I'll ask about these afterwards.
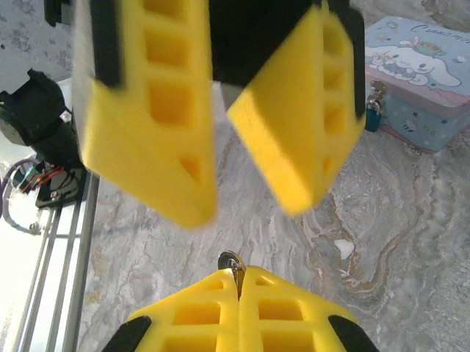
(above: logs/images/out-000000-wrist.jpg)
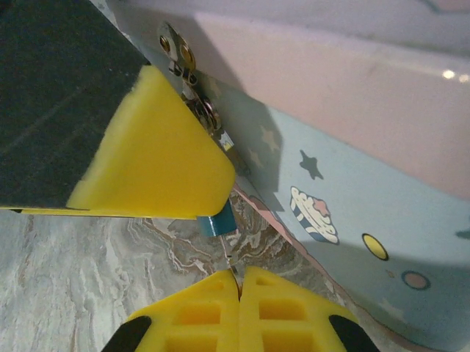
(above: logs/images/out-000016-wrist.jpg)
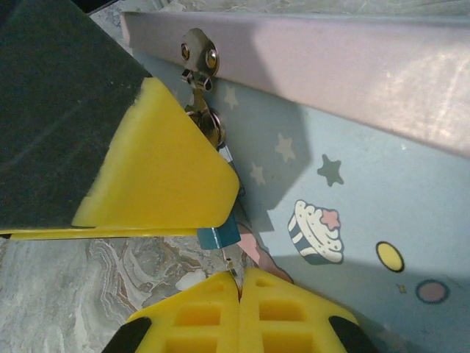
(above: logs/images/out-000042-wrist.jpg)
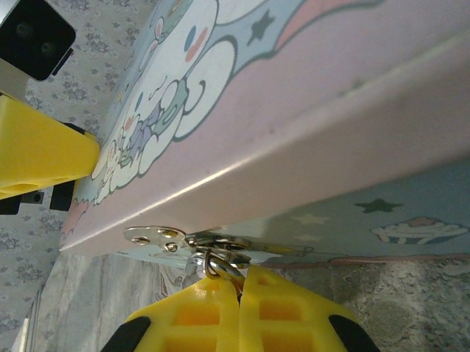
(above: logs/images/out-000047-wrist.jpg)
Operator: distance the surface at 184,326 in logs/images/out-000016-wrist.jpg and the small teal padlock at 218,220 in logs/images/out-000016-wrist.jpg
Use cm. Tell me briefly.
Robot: Somewhere around 3.2cm.
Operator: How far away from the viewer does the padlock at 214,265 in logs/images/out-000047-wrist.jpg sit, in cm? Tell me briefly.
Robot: Estimated at 8.3cm.
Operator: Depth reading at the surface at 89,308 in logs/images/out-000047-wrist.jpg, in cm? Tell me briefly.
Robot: The surface at 89,308 in logs/images/out-000047-wrist.jpg sits about 30.1cm away.
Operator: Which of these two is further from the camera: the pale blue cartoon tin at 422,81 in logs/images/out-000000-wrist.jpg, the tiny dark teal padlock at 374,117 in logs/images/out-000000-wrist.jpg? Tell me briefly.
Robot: The tiny dark teal padlock is the more distant one.
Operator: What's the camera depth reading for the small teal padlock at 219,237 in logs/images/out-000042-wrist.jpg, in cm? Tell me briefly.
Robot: The camera is 8.3cm from the small teal padlock at 219,237 in logs/images/out-000042-wrist.jpg.
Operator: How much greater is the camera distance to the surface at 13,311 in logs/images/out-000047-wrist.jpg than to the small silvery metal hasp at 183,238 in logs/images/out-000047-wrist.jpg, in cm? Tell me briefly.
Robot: The surface at 13,311 in logs/images/out-000047-wrist.jpg sits 54.2cm further back.
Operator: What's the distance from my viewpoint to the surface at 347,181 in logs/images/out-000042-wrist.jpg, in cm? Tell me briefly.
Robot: The camera is 6.1cm from the surface at 347,181 in logs/images/out-000042-wrist.jpg.
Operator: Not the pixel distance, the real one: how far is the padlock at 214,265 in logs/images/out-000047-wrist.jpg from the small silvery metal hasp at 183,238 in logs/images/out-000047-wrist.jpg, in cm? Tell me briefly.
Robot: 1.4cm or so.
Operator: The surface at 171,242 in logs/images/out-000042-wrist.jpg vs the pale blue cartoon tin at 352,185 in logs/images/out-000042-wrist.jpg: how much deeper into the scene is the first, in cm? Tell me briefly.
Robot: 13.7cm behind.
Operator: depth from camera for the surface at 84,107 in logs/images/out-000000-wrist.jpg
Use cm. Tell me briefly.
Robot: 6.1cm from the camera.
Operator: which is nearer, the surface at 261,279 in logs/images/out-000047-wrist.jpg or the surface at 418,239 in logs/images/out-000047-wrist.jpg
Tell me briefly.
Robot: The surface at 418,239 in logs/images/out-000047-wrist.jpg is closer.
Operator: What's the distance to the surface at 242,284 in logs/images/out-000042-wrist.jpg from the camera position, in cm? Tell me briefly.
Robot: Somewhere near 8.0cm.
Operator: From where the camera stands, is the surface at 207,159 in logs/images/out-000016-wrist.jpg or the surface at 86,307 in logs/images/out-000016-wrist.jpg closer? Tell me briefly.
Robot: The surface at 207,159 in logs/images/out-000016-wrist.jpg is in front.
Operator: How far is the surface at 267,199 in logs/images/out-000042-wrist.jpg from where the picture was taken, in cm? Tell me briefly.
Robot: Somewhere near 8.6cm.
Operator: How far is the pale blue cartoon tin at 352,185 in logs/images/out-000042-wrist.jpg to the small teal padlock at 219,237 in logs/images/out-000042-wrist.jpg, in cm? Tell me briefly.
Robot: Somewhere around 4.1cm.
